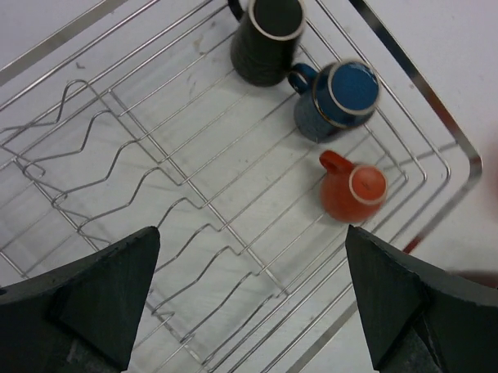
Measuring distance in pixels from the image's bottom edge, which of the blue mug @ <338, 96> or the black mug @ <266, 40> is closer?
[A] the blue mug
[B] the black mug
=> [A]
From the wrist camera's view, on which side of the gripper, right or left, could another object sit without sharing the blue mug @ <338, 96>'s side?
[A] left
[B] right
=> [A]
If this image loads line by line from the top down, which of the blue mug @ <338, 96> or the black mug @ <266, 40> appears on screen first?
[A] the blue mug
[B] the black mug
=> [B]
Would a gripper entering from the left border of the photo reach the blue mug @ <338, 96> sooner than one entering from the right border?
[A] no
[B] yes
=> [A]
